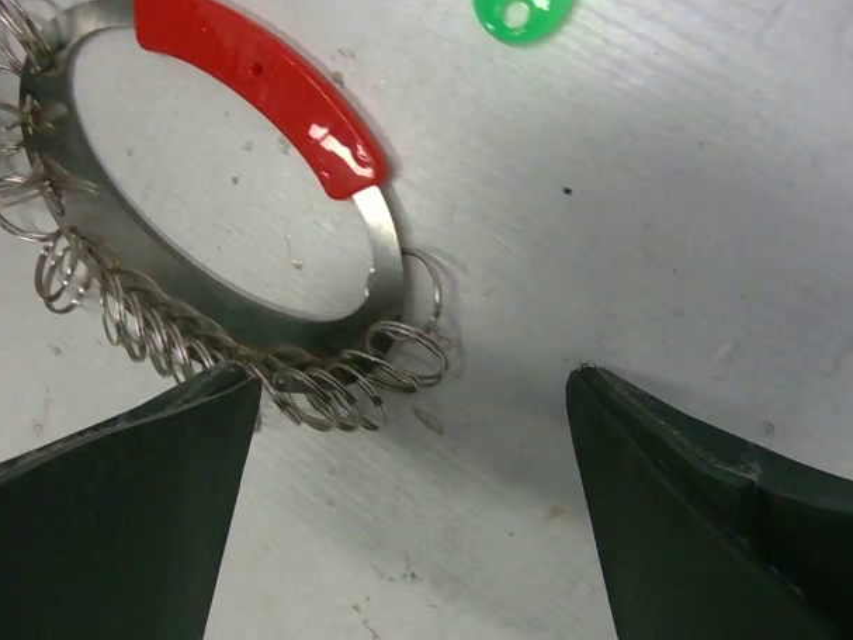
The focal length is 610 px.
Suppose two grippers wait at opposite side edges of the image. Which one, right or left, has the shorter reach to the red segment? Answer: left
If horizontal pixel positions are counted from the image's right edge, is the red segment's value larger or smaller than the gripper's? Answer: larger
